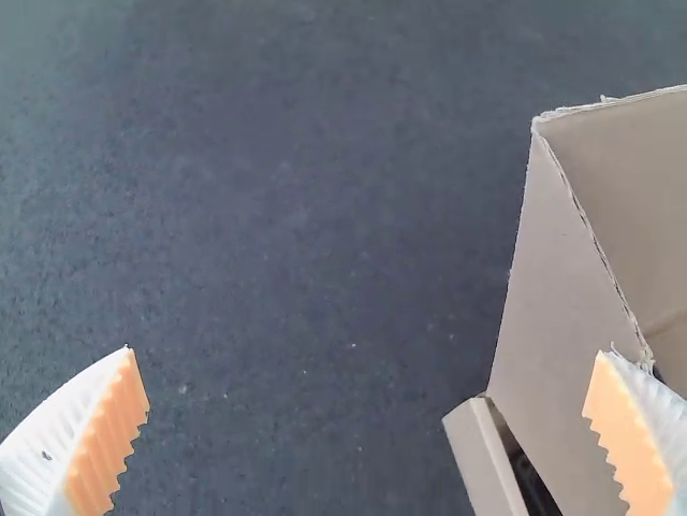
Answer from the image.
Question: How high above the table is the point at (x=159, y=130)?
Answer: Approximately 0.0 in

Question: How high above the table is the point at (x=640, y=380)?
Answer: Approximately 7.7 in

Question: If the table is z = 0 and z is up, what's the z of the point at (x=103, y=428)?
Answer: Approximately 7.7 in

